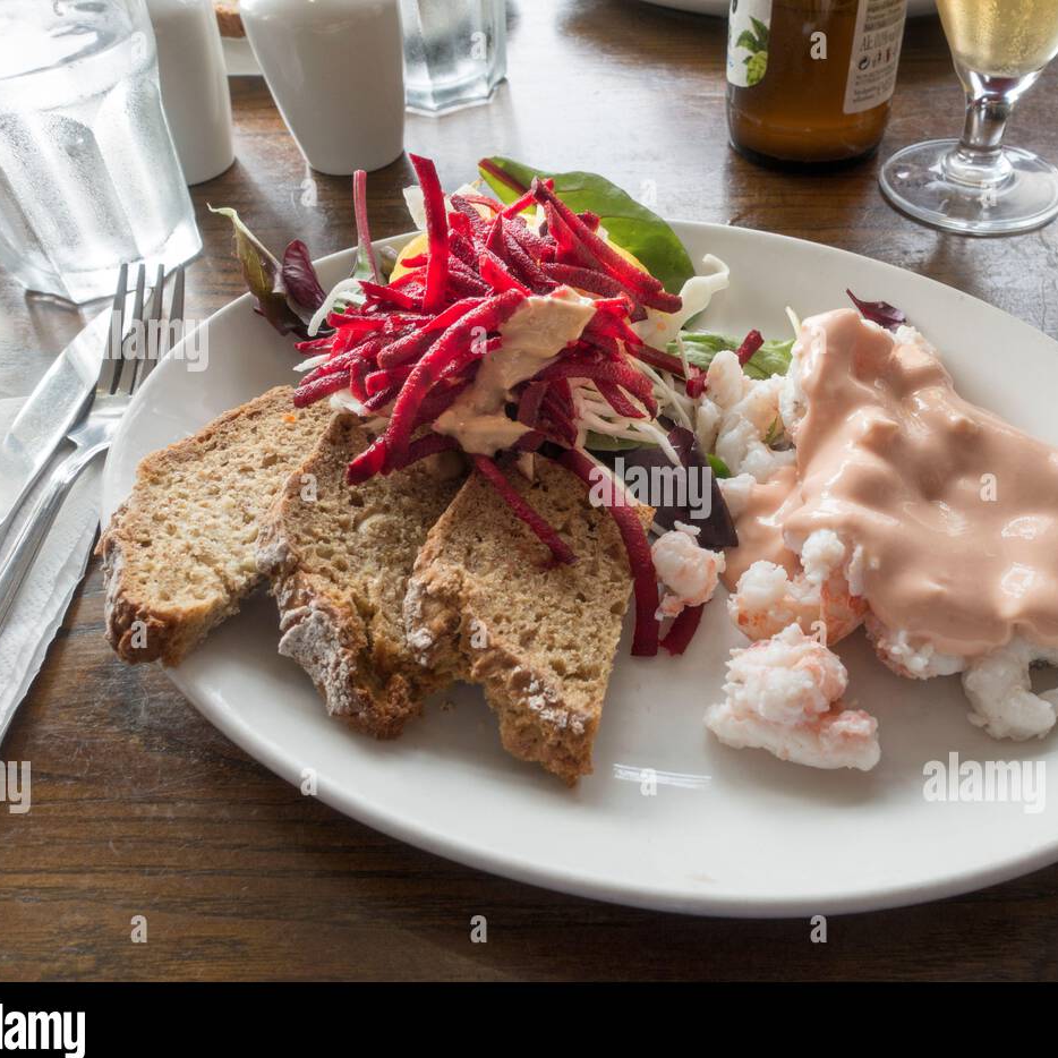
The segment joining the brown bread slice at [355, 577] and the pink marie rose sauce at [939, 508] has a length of 154 millimeters.
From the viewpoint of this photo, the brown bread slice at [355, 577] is 335 millimeters away.
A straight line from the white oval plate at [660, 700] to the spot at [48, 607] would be 165 millimeters long.
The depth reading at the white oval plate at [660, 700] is 335 millimeters.
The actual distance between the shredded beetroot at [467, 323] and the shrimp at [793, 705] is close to 133 millimeters.
